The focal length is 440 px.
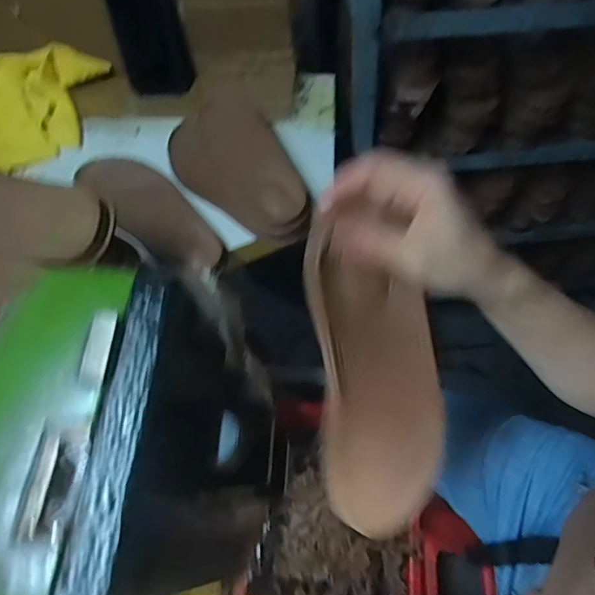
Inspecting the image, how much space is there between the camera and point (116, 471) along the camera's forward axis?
0.291ft

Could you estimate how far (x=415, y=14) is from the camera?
0.55m

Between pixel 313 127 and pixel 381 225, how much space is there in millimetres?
415

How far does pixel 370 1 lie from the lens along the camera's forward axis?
0.55m

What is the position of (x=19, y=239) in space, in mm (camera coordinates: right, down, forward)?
(-251, -51, 437)

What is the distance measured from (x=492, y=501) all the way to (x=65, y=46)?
872mm

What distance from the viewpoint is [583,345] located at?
12.64 inches

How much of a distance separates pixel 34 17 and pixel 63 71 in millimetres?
69

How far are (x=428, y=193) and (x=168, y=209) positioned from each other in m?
0.38

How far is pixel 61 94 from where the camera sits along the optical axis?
719 mm

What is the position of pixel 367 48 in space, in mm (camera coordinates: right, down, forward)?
(95, -321, 590)

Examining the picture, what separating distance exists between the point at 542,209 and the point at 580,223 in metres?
0.18

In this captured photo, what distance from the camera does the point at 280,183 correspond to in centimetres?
53.7

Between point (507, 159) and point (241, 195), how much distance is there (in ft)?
1.60

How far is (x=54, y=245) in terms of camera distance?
0.43 m

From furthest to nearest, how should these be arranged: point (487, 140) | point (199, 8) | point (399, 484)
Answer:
1. point (487, 140)
2. point (199, 8)
3. point (399, 484)

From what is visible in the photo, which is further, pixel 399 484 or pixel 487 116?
pixel 487 116

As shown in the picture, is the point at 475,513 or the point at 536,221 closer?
the point at 475,513

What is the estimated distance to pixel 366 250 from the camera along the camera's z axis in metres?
0.27

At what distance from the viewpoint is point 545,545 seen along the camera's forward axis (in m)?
0.40

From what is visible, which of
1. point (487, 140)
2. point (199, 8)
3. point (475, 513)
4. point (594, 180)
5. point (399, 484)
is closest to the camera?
point (399, 484)

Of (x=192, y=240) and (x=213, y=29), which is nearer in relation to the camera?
(x=192, y=240)

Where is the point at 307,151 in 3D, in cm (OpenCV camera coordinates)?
(1.9, -19.9, 62.5)
